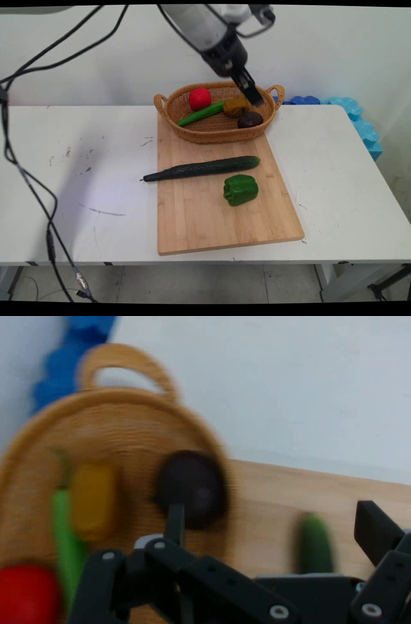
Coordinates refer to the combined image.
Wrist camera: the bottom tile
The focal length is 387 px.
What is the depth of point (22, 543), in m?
0.442
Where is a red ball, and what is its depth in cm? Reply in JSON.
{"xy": [22, 598], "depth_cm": 39.7}
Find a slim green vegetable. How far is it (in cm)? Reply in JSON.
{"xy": [65, 535], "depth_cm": 42.4}
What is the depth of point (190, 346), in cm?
52.2
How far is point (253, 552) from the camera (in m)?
0.424
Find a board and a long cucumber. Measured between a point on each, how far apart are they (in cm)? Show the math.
Board: at (270, 502), depth ~ 43.7 cm
Long cucumber: at (316, 543), depth ~ 38.5 cm
Offset in the image plane ~ 5.1 cm
Depth offset = 43.7 - 38.5 = 5.2 cm
Straight-line distance = sqrt(offset in the image plane**2 + depth offset**2) = sqrt(5.1**2 + 5.2**2) = 7.3 cm
